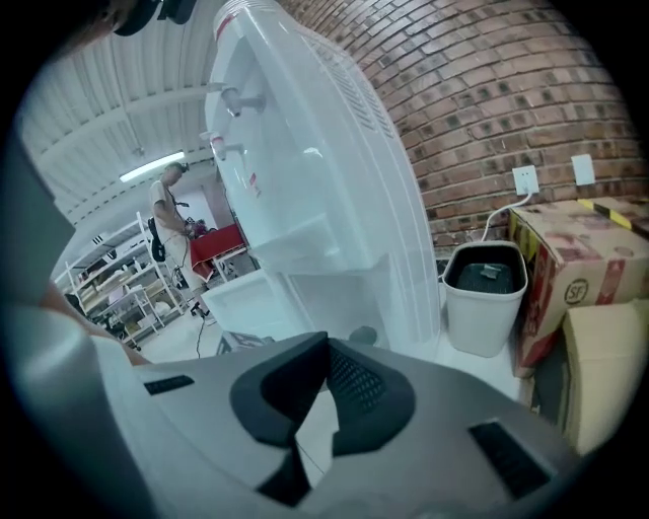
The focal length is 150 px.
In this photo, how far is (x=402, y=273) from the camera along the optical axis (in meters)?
0.177

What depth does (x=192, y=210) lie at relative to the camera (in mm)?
2978

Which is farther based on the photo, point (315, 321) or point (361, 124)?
point (315, 321)

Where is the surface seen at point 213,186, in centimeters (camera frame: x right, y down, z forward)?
(-273.2, -174.4, 296.9)

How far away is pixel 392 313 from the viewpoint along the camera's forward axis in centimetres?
18.5

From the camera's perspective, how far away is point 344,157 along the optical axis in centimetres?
11.6

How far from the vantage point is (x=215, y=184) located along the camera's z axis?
9.765ft

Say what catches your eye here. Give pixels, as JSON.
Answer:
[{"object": "person", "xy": [167, 219]}, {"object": "white waste bin", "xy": [485, 295]}]

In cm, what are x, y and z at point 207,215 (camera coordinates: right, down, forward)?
(-308.4, -110.6, 326.7)

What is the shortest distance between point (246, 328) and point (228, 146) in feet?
1.645

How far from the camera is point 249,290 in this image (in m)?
0.390

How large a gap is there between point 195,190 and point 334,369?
182.42 inches

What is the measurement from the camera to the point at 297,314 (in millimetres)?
391

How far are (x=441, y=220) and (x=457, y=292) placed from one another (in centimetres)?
38.4

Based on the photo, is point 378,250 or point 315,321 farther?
point 315,321

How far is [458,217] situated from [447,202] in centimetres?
7.1

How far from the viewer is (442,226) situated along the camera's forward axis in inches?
20.03

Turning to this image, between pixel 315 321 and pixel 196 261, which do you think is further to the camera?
pixel 196 261
